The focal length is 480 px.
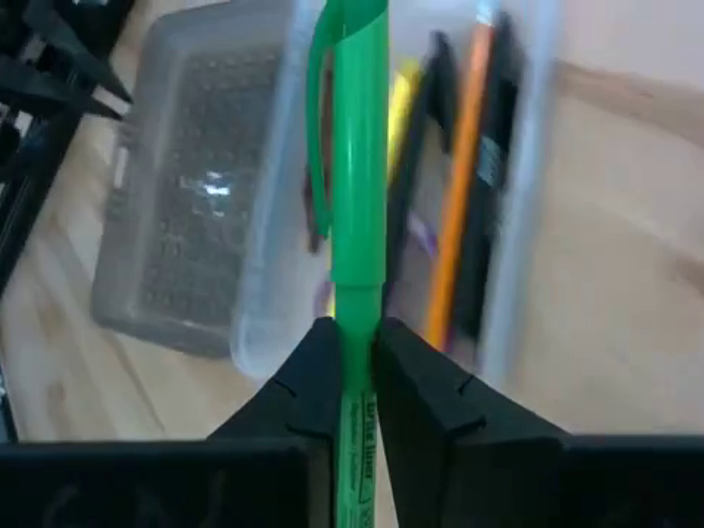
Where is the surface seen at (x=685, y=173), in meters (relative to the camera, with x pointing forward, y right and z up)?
(0.178, 0.120, 0.033)

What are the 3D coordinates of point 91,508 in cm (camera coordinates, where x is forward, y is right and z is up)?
(3.4, -1.9, -1.8)

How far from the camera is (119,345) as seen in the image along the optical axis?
14.72 inches

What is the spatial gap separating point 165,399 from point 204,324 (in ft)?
0.255

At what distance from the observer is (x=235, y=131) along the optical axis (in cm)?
30.9

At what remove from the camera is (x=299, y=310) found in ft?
0.871

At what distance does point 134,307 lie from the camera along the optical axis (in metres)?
0.323

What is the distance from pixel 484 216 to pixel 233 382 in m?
0.182

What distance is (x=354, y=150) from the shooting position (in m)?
0.092

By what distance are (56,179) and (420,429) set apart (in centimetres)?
56.7

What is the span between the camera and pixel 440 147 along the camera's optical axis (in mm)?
228

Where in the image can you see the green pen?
(354,345)

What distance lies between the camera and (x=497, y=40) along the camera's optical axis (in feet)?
0.700

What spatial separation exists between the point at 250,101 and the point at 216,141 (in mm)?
35

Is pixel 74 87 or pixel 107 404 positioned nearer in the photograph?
pixel 74 87

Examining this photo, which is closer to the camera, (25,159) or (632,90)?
(632,90)

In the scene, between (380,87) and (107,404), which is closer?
(380,87)

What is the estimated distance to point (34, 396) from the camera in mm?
454
